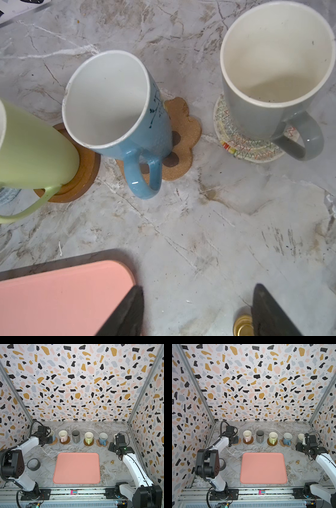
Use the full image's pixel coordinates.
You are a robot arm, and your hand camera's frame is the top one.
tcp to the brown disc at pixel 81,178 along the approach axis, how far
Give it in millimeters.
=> 185 millimetres.
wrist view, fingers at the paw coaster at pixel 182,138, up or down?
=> Up.
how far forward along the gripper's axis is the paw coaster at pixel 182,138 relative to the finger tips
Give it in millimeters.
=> 194 millimetres.
